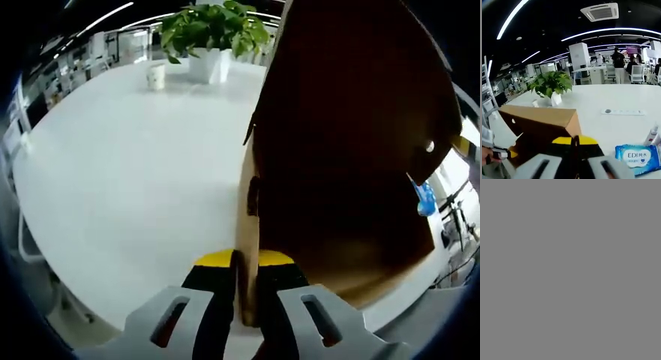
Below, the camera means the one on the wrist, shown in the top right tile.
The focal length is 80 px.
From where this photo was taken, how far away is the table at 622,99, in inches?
21.9 inches

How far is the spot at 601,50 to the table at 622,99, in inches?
244.0 inches

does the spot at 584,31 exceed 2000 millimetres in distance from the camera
Yes

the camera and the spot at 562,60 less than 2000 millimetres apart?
No

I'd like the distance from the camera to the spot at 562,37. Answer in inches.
151.3 inches

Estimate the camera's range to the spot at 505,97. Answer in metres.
2.059 metres

